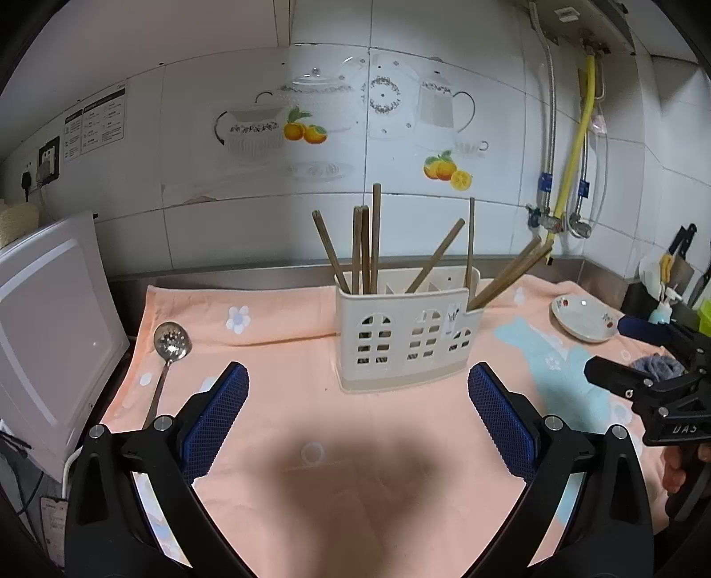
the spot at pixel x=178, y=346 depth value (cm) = 35.8
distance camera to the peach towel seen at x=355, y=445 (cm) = 26.2
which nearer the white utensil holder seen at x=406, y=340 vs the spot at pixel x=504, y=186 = white utensil holder seen at x=406, y=340
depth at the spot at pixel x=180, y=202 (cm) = 34.9
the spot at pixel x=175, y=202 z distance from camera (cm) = 34.7
